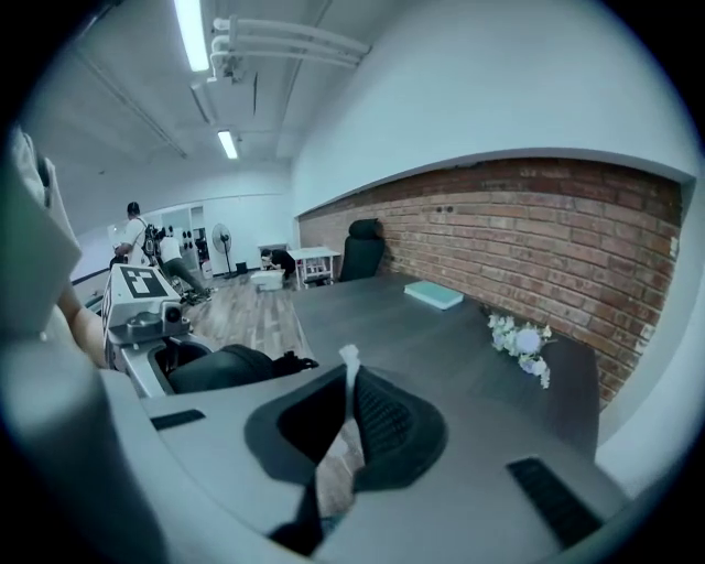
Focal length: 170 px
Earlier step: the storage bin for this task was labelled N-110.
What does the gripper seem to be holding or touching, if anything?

Nothing that can be clearly made out

So how far away from us is the point at 435,294 in this picture?

0.74 metres

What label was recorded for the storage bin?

N-110

Estimate the real-world distance between the spot at 419,251 and the spot at 394,311.

0.55 metres

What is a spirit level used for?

It is used to check whether a surface is perfectly horizontal or vertical.

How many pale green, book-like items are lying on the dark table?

One

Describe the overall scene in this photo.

A wide fisheye view shows a bright room with white walls, a wood-look floor and a section of exposed brick. A dark table in front holds a pale green, flat rectangular item and a bunch of light-coloured flowers, with a black chair behind it. A few people are busy in the background on the left.

